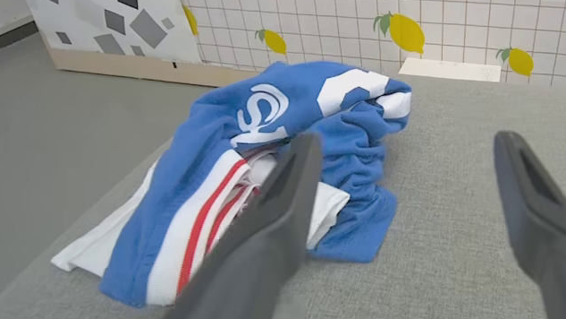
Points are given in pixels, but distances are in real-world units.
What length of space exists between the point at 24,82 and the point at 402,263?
160.3cm

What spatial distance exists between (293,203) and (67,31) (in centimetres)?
151.5

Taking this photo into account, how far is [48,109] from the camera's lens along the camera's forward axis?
4.568 feet

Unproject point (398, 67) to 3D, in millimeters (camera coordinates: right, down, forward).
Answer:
(264, -214, 977)

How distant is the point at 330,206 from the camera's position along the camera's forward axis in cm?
25.1

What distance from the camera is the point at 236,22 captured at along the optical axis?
111.6 cm

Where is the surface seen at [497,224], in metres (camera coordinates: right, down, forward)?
(0.136, 0.043, 0.263)

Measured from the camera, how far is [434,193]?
11.72 inches

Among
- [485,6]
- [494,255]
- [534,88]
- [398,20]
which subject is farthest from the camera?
[398,20]

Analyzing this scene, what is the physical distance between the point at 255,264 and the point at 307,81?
0.743ft

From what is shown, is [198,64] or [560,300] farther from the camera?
[198,64]

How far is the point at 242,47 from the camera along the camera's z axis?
3.803 feet

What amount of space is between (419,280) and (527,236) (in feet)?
0.597

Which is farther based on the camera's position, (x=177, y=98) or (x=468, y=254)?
(x=177, y=98)

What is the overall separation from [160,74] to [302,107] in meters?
1.148

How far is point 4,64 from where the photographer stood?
1.728 meters

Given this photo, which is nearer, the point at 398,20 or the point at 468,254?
the point at 468,254

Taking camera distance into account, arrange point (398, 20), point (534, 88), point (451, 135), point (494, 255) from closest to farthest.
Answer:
point (494, 255), point (451, 135), point (534, 88), point (398, 20)

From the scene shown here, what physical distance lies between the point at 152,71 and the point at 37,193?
1.500 feet

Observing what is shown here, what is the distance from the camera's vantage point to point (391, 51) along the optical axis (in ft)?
3.192

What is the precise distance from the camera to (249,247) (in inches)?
3.16

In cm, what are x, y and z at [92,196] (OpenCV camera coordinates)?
(-38.4, 7.2, 102.5)

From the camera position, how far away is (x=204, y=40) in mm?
1201
